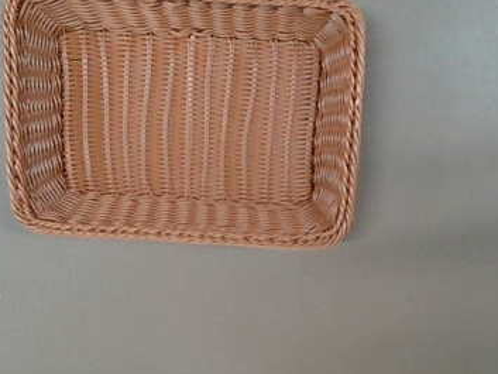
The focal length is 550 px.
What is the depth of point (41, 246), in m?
0.616
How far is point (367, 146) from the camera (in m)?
0.597
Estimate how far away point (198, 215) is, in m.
0.582
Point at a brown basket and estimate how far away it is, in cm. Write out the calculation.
Pixel: (184, 113)
Edge pixels: (5, 104), (360, 123)
Size in pixels = √((360 - 5)² + (123 - 104)²) = 356 px
Physical size ≈ 34.8 cm
Depth = focal length · physical size / size in pixels = 550 · 34.8 / 356 = 53.8 cm
